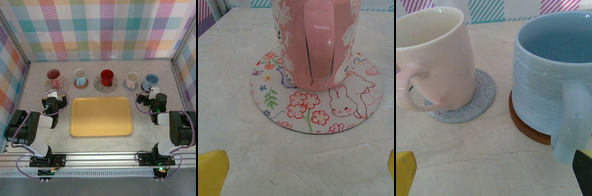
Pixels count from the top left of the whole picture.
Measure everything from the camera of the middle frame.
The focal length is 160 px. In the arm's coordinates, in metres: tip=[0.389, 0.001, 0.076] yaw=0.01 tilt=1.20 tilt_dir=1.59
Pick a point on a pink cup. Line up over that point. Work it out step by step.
Pink cup: pixel (315, 41)
Spot straight below the gripper: (308, 186)
Gap right in the picture ≈ 0.006 m
Gap up in the picture ≈ 0.057 m
Picture right, in the arm's axes = (cos(yaw), sin(yaw)) = (cos(0.01), sin(0.01)) = (1.000, 0.010)
Picture up, in the arm's axes = (-sin(yaw), cos(yaw)) = (-0.010, 1.000)
Move = gap right · picture right + gap up · picture up = 0.006 · (1.000, 0.010) + 0.057 · (-0.010, 1.000) = (0.005, 0.057) m
New position = tip + move = (0.389, 0.001) + (0.005, 0.057) = (0.394, 0.058) m
Distance to move = √(0.005² + 0.057²) = 0.057 m
Lined up already (within 0.02 m)? 0.057 ≥ 0.02, so no
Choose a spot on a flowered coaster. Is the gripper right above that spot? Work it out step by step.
Flowered coaster: pixel (313, 112)
Spot straight below the gripper: (308, 186)
Gap right in the picture ≈ 0.006 m
Gap up in the picture ≈ 0.074 m
Picture right, in the arm's axes = (cos(yaw), sin(yaw)) = (cos(0.01), sin(0.01)) = (1.000, 0.010)
Picture up, in the arm's axes = (-sin(yaw), cos(yaw)) = (-0.010, 1.000)
Move = gap right · picture right + gap up · picture up = 0.006 · (1.000, 0.010) + 0.074 · (-0.010, 1.000) = (0.005, 0.074) m
New position = tip + move = (0.389, 0.001) + (0.005, 0.074) = (0.394, 0.075) m
Distance to move = √(0.005² + 0.074²) = 0.074 m
Lined up (within 0.02 m)? 0.074 ≥ 0.02, so no
